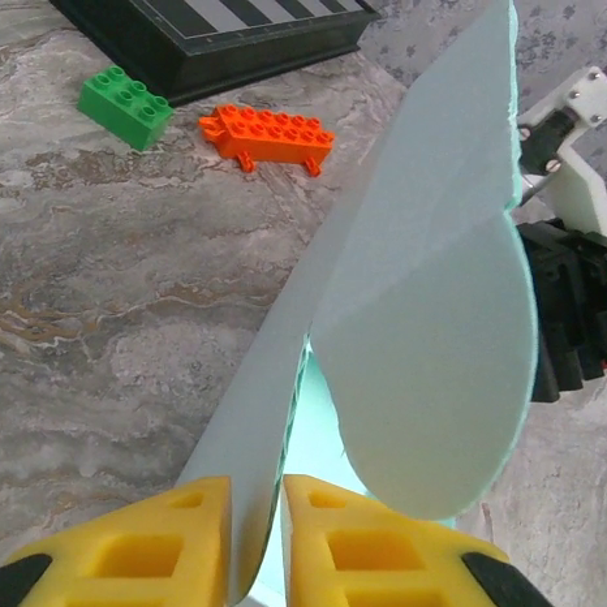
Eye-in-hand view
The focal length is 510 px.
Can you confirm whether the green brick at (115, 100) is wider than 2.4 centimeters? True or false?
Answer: true
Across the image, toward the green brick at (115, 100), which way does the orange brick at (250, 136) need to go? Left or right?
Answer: left
